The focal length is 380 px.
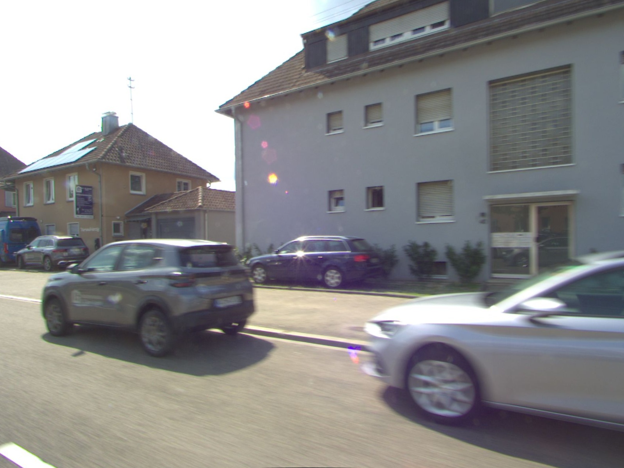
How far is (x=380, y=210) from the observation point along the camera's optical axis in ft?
43.1

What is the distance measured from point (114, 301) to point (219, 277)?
1622 millimetres

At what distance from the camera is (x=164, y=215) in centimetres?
2037

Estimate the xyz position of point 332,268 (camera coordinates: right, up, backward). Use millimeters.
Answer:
(548, -934, -10649)

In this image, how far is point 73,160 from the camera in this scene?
73.9 feet

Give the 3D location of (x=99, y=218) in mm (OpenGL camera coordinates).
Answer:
(-12256, 870, -21865)

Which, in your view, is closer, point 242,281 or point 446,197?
point 242,281

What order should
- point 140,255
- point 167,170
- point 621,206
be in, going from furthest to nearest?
point 167,170 > point 621,206 > point 140,255

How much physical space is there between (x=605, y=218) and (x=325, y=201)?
830 cm

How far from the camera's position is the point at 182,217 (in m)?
19.7

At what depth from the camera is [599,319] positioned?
13.1ft

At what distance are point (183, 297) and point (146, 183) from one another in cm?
2101

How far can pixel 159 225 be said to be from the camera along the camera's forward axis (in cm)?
2058

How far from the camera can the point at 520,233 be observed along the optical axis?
11447mm

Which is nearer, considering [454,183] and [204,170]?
[454,183]

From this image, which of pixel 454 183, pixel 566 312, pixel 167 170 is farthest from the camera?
pixel 167 170

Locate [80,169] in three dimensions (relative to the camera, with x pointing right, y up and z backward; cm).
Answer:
(-1386, 370, -2280)

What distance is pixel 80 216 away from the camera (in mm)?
21277

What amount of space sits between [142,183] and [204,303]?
2102 cm

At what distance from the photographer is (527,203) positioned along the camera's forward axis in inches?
438

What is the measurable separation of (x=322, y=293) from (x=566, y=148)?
25.6ft

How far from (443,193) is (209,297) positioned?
30.3ft

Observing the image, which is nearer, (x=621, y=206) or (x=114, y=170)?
(x=621, y=206)
